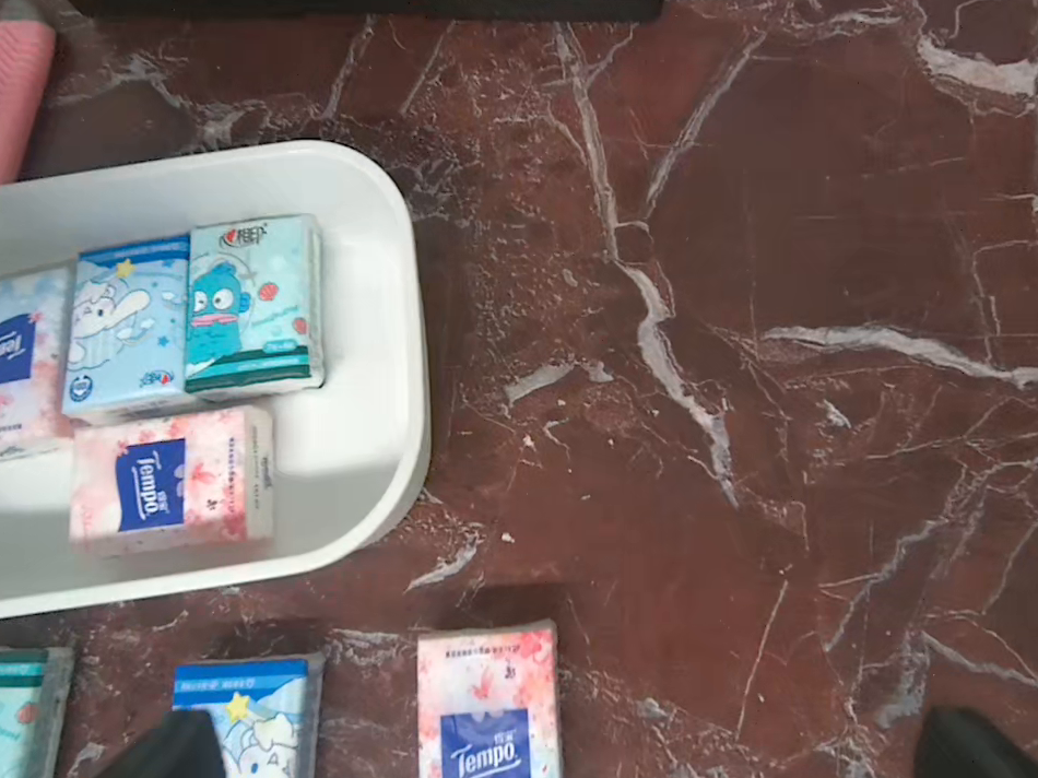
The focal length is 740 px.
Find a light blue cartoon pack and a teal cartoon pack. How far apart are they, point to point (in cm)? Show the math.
Light blue cartoon pack: pixel (257, 697), depth ≈ 28.3 cm
Teal cartoon pack: pixel (249, 260), depth ≈ 33.2 cm
Offset across the image ≈ 16.2 cm
Depth offset = 33.2 - 28.3 = 4.9 cm
Straight-line distance = sqrt(offset across the image^2 + depth offset^2) = sqrt(16.2^2 + 4.9^2) = 16.9 cm
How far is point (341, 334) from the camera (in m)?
0.349
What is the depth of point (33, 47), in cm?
40.1
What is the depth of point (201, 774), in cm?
9.2
